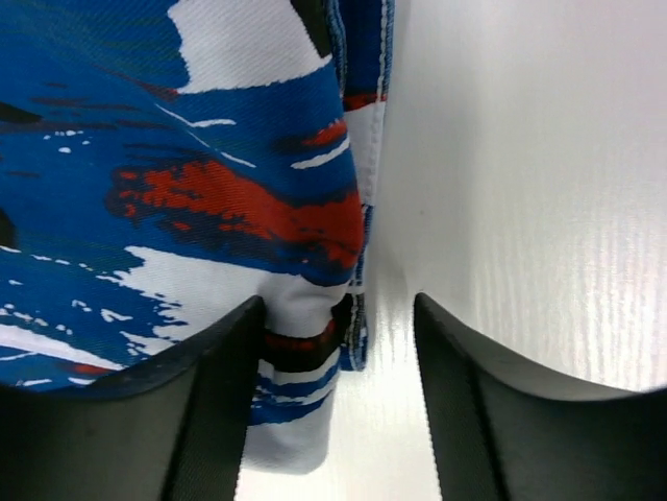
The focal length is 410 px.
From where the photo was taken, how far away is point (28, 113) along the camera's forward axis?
5.68 inches

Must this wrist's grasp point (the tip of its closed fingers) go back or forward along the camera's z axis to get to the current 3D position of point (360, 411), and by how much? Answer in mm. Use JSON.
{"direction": "forward", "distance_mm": 32}

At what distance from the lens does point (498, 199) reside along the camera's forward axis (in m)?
0.140

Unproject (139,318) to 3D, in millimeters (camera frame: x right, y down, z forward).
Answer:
(-74, 24, 149)

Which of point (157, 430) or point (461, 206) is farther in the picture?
point (461, 206)

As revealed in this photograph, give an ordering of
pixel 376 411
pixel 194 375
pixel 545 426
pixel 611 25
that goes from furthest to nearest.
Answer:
pixel 376 411
pixel 611 25
pixel 194 375
pixel 545 426

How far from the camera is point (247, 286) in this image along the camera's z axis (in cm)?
13.7

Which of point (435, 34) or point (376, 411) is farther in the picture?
point (376, 411)

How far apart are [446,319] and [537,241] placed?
0.167 ft

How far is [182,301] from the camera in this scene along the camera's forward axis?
144mm

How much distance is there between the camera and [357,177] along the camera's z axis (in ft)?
0.460

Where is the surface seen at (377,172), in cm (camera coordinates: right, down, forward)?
(1.4, -2.9, 15.1)

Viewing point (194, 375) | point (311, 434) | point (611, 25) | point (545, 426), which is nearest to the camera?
point (545, 426)

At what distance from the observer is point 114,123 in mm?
135

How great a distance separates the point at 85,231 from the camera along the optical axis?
0.148 m

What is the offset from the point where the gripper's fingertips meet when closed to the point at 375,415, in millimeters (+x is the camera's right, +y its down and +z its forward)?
(18, 53, 30)

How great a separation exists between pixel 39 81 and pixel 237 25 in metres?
0.092

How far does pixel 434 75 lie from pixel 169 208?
10.0 centimetres

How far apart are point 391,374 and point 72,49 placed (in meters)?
0.159

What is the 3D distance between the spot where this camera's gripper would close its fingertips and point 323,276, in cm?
2.5

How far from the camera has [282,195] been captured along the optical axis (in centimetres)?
11.7

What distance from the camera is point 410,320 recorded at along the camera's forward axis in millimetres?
162

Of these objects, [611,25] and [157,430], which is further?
[611,25]

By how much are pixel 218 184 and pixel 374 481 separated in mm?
151

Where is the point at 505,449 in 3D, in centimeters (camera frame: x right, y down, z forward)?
(2.6, 3.1, 6.4)

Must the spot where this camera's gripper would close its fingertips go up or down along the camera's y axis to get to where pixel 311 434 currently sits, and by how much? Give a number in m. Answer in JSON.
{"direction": "down", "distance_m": 0.046}

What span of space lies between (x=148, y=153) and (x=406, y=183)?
90 mm
